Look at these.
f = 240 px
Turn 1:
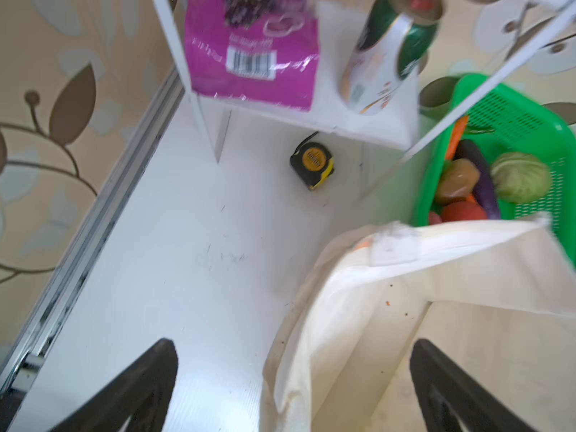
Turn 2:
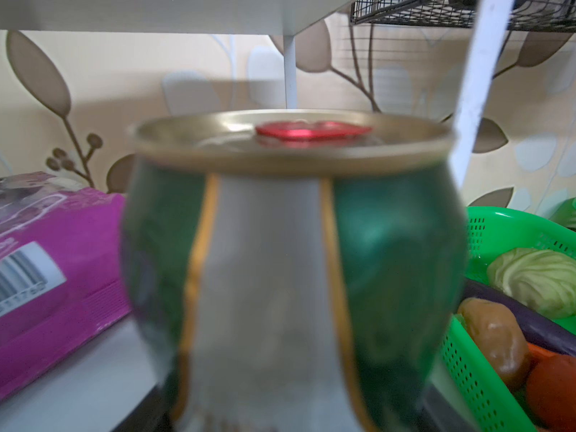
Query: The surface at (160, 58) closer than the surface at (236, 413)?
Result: Nope
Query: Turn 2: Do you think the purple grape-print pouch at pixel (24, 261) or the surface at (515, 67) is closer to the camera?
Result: The purple grape-print pouch at pixel (24, 261)
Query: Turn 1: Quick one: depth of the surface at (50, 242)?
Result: Around 37.5 cm
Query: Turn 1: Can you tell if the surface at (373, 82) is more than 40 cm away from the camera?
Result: Nope
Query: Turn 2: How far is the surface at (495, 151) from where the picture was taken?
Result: Around 38.7 cm
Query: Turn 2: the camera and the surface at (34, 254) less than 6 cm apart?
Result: Nope
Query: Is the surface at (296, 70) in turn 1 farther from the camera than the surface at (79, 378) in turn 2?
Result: Yep
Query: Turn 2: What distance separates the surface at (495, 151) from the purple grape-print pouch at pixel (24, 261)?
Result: Around 55.0 cm
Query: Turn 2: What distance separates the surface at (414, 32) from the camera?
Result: Around 30.4 cm
